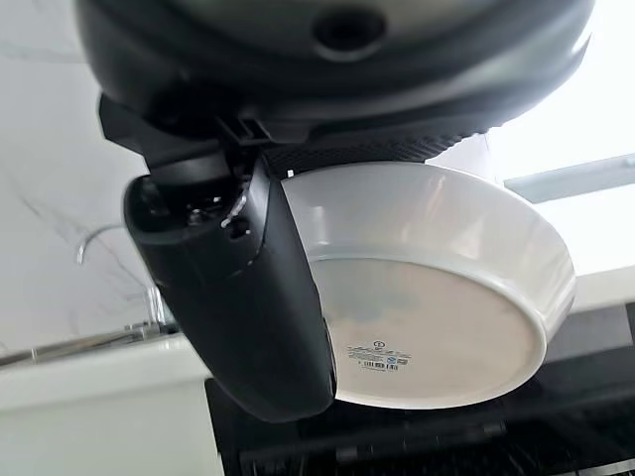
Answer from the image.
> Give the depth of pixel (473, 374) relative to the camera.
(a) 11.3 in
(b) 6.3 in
(b) 6.3 in
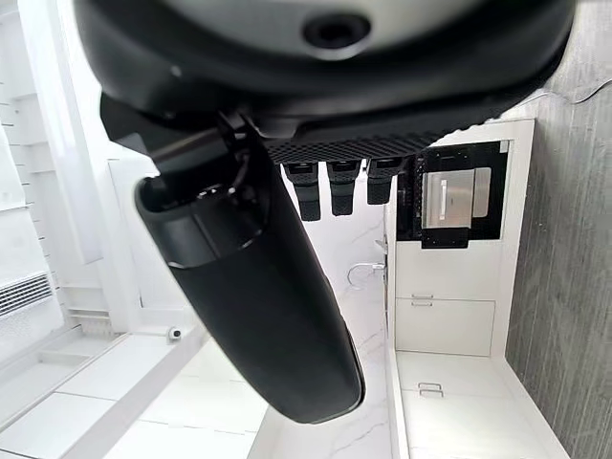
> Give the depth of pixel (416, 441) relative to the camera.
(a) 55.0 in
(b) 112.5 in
(a) 55.0 in
